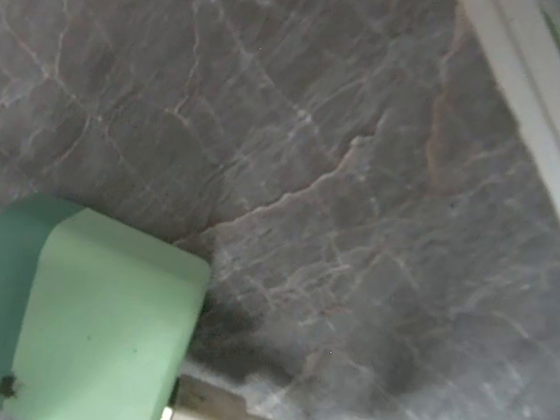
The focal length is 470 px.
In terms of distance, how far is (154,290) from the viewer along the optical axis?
0.089m

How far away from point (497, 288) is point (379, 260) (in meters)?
0.025

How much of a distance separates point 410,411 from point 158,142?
84 mm

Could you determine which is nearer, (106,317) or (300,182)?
(106,317)

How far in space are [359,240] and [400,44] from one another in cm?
3.9

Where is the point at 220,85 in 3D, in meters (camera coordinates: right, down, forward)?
(-0.014, -0.026, 0.105)

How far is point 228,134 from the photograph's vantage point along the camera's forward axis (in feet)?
0.352

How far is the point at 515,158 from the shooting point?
0.363 feet

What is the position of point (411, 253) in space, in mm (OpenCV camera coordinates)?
(27, 9, 113)

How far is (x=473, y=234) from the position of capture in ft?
0.371

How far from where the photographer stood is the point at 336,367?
0.118 metres

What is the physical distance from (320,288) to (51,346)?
6.1 cm

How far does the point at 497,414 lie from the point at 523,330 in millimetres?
19

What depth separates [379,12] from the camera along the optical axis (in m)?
0.105

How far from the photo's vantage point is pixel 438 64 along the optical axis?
10.7 cm

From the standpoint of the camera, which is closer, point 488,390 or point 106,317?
point 106,317

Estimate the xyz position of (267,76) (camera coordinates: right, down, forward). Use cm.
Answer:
(-0.4, -2.7, 10.6)

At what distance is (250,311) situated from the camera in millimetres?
115

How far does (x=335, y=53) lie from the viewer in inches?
4.15
